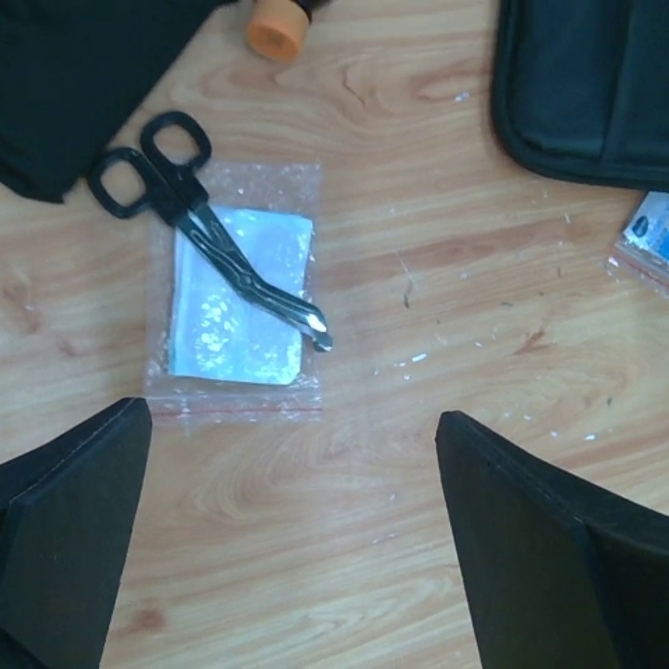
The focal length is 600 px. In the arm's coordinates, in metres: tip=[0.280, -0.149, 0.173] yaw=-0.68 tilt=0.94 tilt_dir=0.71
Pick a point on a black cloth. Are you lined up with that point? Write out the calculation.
Black cloth: pixel (22, 75)
Where the gripper would land if it went straight down: (216, 389)
Offset right in the image ≈ -0.094 m
Offset up in the image ≈ 0.140 m
Image right, in the arm's axes = (cos(yaw), sin(yaw)) = (cos(-0.68), sin(-0.68)) = (0.778, -0.629)
Image up, in the arm's axes = (-sin(yaw), cos(yaw)) = (0.629, 0.778)
Move = offset right × image right + offset up × image up = -0.094 × (0.778, -0.629) + 0.140 × (0.629, 0.778) = (0.015, 0.168) m
New position = tip + move = (0.280, -0.149) + (0.015, 0.168) = (0.295, 0.019) m
Distance to move = √(0.015² + 0.168²) = 0.169 m
Lined up (within 0.02 m)? 0.169 ≥ 0.02, so no
